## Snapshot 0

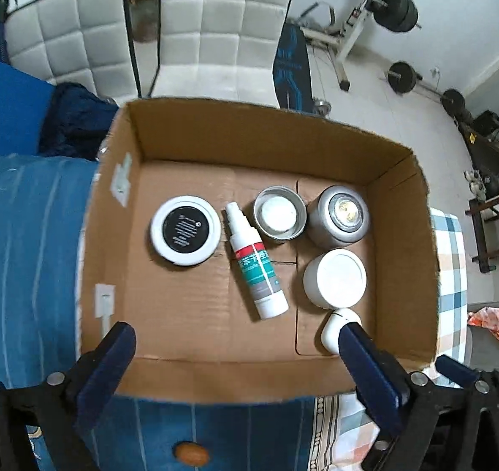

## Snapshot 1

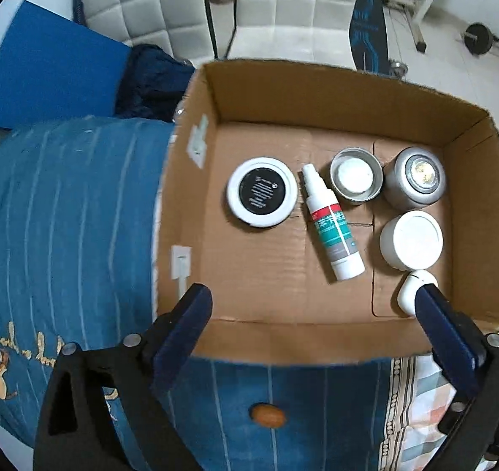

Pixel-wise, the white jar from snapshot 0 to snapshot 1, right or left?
Right.
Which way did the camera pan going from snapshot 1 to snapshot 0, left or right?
Right.
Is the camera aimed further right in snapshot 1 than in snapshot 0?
No.
